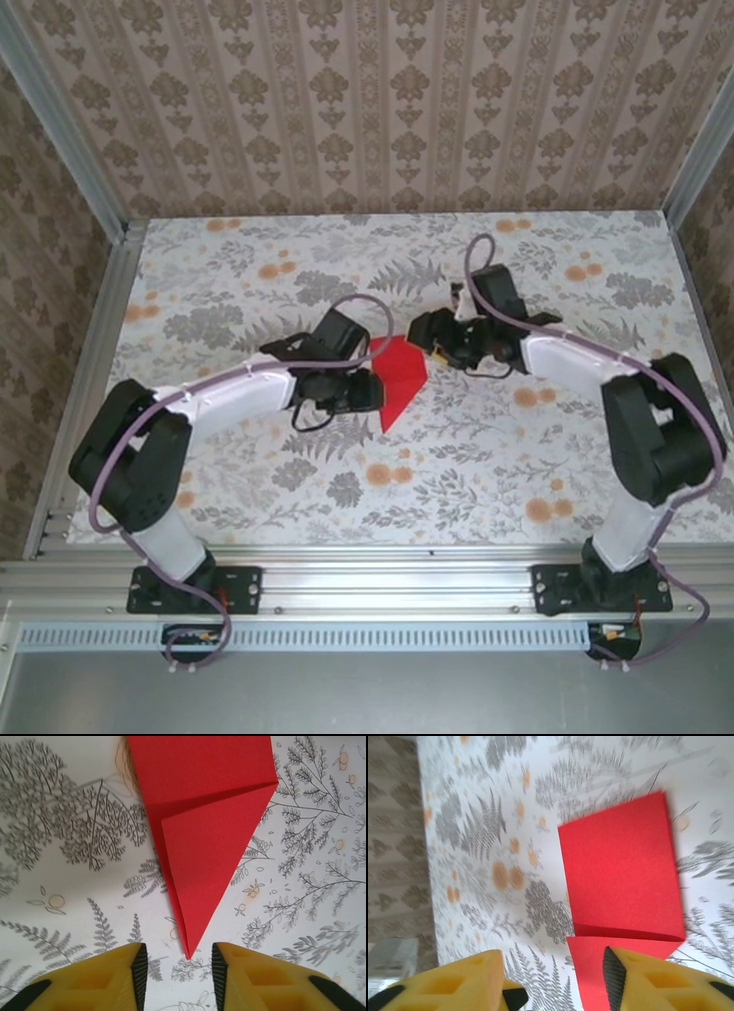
You point straight at the paper at pixel (203, 829) after moving two centimetres right and three centimetres up.
The fingertips would come level with the paper at pixel (203, 829) after a forward move of seven centimetres.
